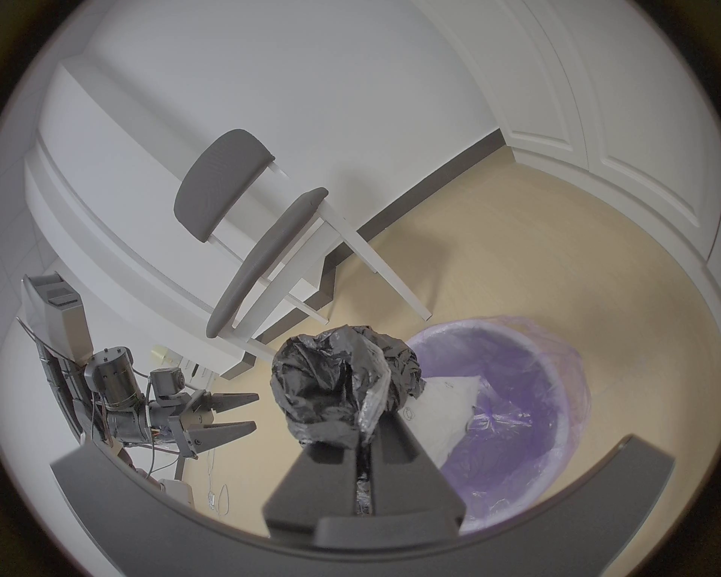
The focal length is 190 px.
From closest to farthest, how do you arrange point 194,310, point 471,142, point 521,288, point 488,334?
point 488,334, point 521,288, point 471,142, point 194,310

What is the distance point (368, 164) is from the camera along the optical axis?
78.8 centimetres

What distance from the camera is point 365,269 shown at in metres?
0.902

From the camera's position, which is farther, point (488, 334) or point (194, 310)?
point (194, 310)

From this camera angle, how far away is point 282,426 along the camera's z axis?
658 mm

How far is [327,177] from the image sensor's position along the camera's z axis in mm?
820

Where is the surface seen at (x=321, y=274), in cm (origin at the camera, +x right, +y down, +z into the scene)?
(-19.9, -7.7, 98.3)

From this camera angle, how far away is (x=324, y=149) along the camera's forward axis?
73.4cm

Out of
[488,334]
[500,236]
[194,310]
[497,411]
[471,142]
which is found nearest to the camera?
[488,334]

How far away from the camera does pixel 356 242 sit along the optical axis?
36.9 centimetres

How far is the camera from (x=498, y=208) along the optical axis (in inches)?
21.60

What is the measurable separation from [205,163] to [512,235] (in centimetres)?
97.5

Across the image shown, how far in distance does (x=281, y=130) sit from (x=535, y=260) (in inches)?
40.73

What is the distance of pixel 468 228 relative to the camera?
0.600 metres

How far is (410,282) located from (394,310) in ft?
0.379

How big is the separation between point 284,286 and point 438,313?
1.318ft

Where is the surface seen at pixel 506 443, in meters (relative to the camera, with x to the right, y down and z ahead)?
(0.209, 0.219, 0.189)

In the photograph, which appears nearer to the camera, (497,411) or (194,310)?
(497,411)

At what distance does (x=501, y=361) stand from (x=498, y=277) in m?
0.336

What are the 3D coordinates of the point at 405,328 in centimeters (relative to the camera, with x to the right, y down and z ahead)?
(13.5, 11.4, 56.4)

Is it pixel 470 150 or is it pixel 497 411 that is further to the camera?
pixel 470 150

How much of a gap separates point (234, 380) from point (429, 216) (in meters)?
1.736

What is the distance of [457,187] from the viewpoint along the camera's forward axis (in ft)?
2.541
